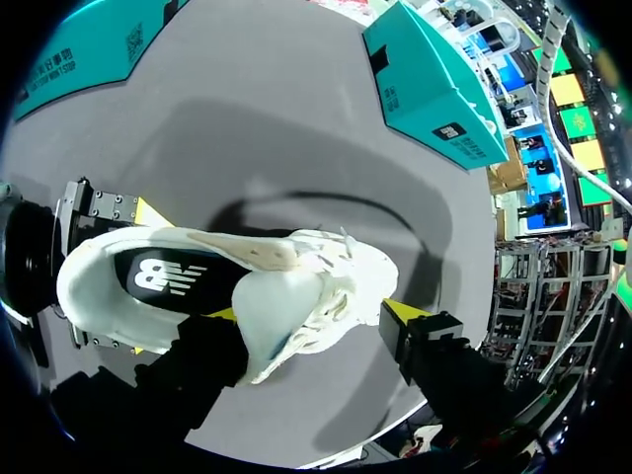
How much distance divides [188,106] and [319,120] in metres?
0.17

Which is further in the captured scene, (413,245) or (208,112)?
(413,245)

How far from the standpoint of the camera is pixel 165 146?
160 mm

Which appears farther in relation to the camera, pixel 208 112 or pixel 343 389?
pixel 343 389

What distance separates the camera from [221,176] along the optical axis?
0.619 ft

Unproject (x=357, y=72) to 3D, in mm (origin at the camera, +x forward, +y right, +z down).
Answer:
(298, 72, -281)

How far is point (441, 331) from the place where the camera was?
0.07 metres

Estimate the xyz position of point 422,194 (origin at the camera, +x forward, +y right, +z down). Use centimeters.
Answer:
(33.9, 18.6, -6.1)

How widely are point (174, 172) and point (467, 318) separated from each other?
0.69m

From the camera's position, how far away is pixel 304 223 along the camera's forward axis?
0.23 meters

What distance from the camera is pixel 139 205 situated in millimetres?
112

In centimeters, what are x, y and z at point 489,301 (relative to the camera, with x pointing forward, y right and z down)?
(55.2, 63.9, 27.5)

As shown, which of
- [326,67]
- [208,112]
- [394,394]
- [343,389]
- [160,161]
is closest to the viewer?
[160,161]

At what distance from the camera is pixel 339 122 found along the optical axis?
0.863ft

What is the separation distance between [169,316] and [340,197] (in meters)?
0.22

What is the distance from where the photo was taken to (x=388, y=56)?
0.899 feet

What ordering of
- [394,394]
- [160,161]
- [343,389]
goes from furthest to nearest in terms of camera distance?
[394,394] → [343,389] → [160,161]

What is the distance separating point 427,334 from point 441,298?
367mm

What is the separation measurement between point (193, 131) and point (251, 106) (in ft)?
0.24

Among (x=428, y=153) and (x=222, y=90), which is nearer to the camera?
(x=222, y=90)

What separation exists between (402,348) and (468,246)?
48.9 cm

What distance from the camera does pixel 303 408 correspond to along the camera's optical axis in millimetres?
204

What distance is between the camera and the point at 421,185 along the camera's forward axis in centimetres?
34.0
